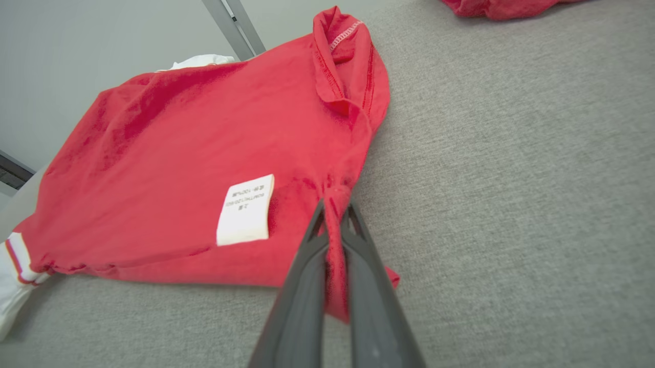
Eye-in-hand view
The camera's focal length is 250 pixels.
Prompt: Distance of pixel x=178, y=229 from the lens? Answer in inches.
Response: 7 inches

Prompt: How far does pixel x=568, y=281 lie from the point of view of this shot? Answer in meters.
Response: 0.09 meters

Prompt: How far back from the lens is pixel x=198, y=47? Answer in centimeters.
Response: 64 centimeters

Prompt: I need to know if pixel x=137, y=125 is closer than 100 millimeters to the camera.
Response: no

